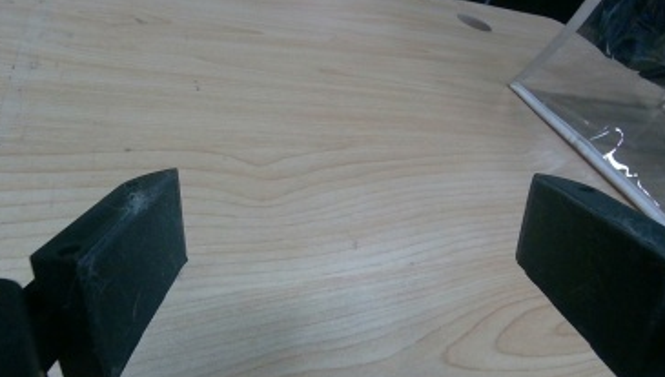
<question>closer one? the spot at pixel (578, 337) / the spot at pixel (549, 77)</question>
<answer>the spot at pixel (578, 337)</answer>
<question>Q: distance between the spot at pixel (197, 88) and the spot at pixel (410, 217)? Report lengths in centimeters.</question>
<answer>about 15.3 cm</answer>
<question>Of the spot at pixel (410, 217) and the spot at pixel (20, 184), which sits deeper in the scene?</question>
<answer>the spot at pixel (410, 217)</answer>
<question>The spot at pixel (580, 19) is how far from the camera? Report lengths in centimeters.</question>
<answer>about 33.4 cm</answer>
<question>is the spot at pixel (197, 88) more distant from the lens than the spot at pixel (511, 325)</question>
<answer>yes</answer>
